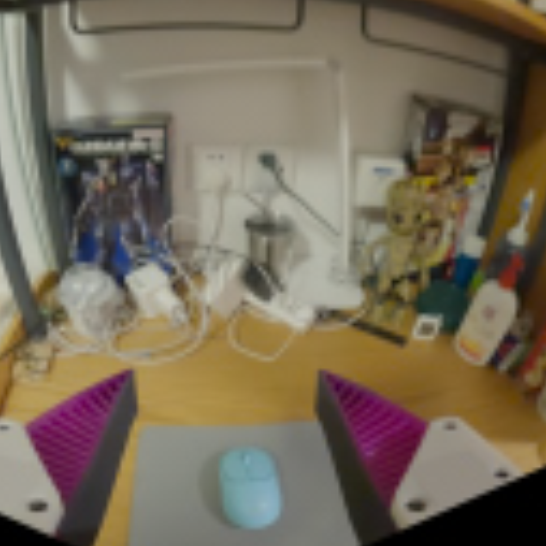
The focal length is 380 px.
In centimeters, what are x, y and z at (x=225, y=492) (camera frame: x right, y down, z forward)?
(-4.2, 23.9, 35.4)

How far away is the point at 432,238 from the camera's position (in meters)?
0.693

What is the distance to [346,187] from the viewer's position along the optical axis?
1.923ft

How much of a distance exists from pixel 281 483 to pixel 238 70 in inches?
23.38

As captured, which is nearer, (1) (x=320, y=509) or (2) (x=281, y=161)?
(1) (x=320, y=509)

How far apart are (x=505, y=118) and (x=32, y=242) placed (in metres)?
1.002

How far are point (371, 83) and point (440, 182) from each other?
214mm

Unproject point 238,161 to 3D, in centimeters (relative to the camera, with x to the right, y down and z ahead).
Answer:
(-5.7, -19.1, 62.5)

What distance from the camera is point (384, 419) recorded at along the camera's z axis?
0.384 feet

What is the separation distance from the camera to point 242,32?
0.499 metres

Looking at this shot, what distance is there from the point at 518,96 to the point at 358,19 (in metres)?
0.371

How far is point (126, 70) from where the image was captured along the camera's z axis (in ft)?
1.673

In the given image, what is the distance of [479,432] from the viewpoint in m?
0.461

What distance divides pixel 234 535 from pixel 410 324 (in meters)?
0.467

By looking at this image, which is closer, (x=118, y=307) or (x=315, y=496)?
(x=315, y=496)

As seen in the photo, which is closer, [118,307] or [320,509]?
[320,509]

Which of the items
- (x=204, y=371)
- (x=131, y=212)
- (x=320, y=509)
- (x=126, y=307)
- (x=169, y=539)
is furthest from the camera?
(x=126, y=307)

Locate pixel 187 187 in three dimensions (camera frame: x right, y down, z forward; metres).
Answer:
(-0.150, -0.151, 0.641)

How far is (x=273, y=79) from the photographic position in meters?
0.553

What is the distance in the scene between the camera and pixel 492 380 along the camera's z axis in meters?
0.544

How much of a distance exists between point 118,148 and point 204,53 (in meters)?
0.204

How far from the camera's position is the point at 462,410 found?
0.497 metres

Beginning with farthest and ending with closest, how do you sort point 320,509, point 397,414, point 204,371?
point 204,371 > point 320,509 > point 397,414
